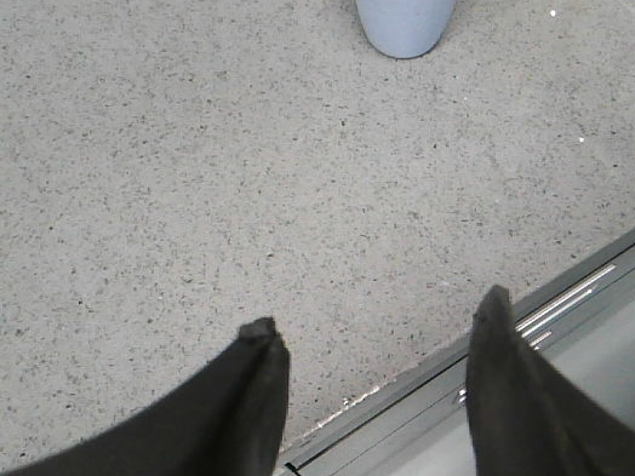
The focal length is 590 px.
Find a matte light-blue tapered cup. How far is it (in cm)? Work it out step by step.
Location: (405, 0)
Edge pixels: (358, 10), (452, 10)
Size in the image = 452 - 358 = 94 px
Real size: about 6.1 cm
Depth = focal length * real size / size in the image = 590 * 6.1 / 94 = 38.3 cm
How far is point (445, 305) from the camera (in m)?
0.335
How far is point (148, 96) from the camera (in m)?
0.396
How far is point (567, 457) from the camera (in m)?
0.077
